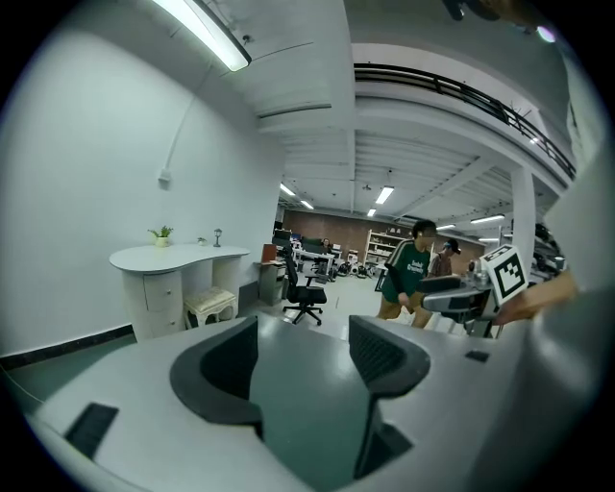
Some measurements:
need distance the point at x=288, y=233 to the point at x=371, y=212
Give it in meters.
3.202 meters
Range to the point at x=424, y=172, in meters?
2.251 meters
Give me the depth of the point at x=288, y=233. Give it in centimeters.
490.0 centimeters
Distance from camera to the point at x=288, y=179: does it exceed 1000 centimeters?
no
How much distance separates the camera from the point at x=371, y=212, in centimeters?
520.4 centimeters
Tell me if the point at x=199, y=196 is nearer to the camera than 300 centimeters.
yes
